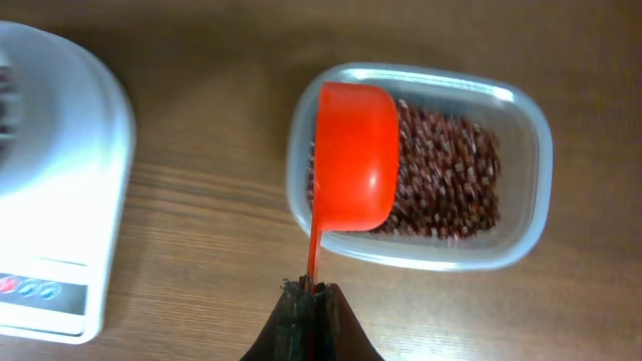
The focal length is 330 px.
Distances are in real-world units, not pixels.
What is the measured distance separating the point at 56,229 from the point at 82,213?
0.02 m

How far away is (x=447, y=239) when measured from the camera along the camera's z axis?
22.7 centimetres

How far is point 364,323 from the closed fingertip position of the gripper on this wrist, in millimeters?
192

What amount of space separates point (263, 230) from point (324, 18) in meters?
0.18

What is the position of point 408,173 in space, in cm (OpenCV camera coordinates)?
(6.4, -0.4, 22.9)

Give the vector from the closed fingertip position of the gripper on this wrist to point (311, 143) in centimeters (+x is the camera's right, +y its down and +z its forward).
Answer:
(-0.4, -5.7, 10.5)

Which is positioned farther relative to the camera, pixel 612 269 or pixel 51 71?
pixel 612 269

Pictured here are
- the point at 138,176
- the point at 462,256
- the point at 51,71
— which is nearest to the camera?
the point at 462,256

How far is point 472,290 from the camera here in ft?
0.88

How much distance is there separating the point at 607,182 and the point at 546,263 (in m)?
0.09

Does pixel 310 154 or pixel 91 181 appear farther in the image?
pixel 91 181

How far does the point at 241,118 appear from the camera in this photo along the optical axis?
0.877 ft

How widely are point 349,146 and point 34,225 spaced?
25.3 cm

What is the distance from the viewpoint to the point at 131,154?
0.26 meters

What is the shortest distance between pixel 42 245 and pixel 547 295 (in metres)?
0.40

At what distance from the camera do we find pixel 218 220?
0.860ft

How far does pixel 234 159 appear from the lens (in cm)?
26.5

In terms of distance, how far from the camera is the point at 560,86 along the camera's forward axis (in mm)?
283

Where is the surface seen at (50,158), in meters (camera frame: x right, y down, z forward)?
(-0.179, -0.014, 0.216)

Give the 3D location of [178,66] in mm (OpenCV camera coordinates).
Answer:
(-116, -94, 267)

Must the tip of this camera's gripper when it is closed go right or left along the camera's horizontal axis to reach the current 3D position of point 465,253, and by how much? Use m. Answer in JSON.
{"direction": "right", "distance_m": 0.091}

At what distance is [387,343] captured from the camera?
0.26 m

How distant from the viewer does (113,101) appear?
238mm

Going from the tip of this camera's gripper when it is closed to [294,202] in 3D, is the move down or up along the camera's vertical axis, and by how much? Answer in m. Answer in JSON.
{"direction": "up", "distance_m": 0.022}

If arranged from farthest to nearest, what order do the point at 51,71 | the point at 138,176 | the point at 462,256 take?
the point at 138,176
the point at 51,71
the point at 462,256

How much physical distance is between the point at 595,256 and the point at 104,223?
15.61 inches
